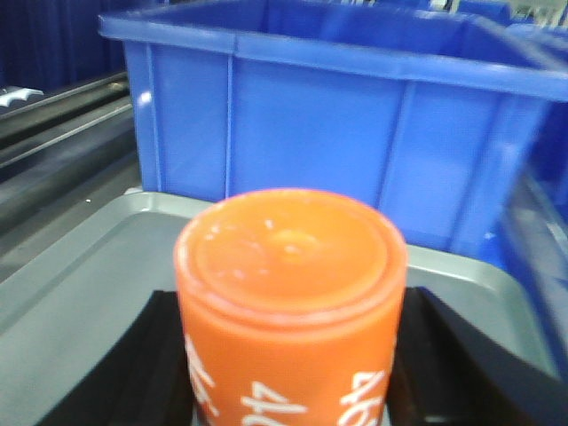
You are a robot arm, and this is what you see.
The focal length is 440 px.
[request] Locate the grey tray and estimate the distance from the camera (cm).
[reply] [81, 267], 33.3 centimetres
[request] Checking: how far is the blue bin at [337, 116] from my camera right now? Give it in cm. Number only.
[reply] 34.7
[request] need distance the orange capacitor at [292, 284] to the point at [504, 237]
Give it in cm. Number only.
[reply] 40.2
